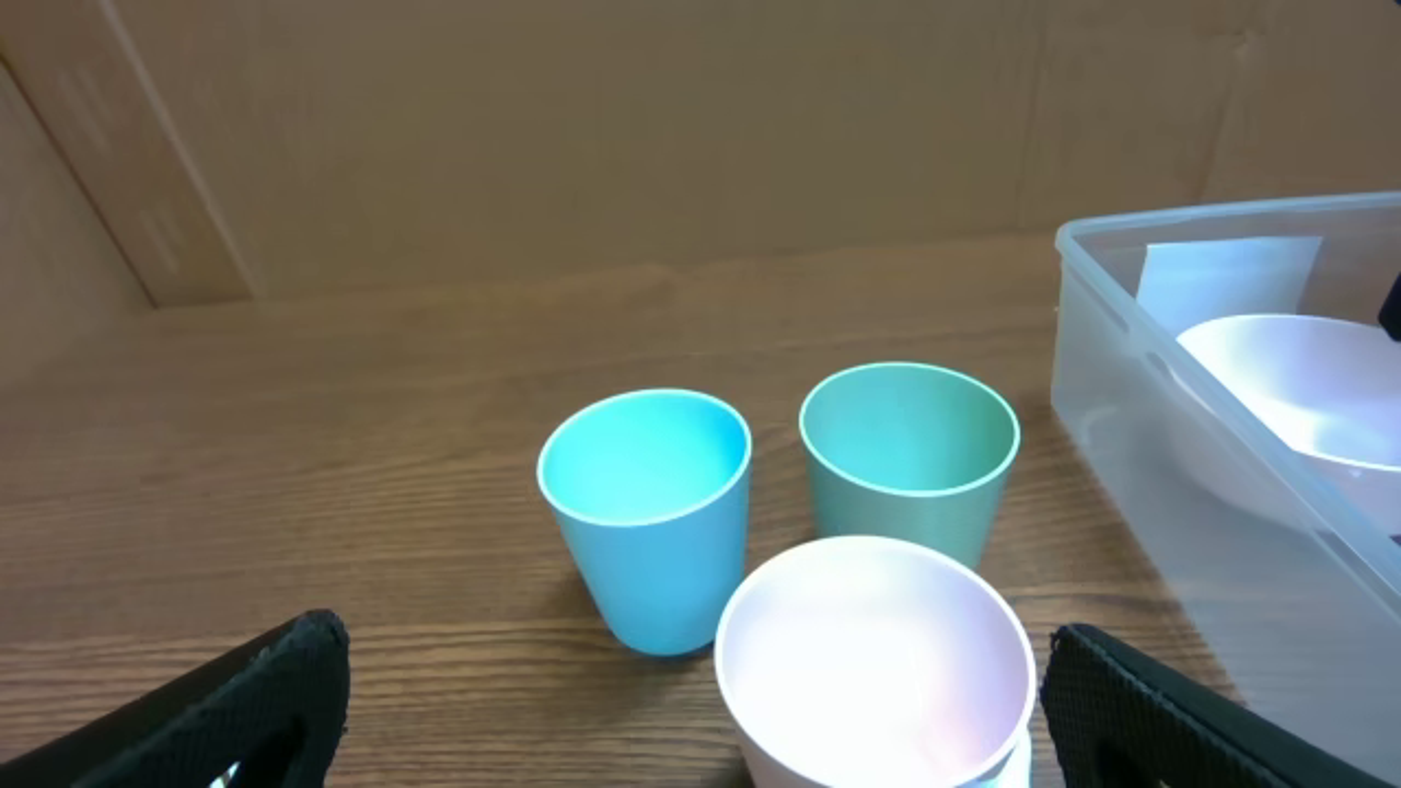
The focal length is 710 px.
If the green cup at (911, 434) were nudged slightly to the left from the camera's view, would the green cup at (911, 434) and the blue cup at (644, 458) end up closer together or further apart?
closer together

To stack the blue cup at (644, 458) on top of the green cup at (911, 434), which way across the picture must the blue cup at (644, 458) be moved, left or right?
right

